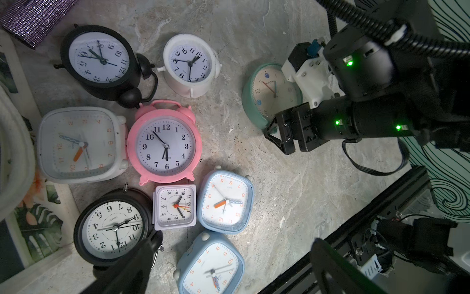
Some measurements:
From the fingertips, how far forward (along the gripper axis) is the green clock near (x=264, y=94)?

Something like 26.9 centimetres.

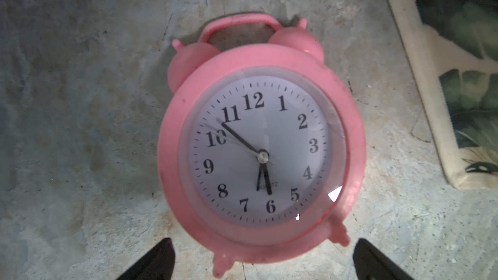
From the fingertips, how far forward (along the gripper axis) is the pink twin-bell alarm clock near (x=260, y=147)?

Something like 2.8 centimetres.

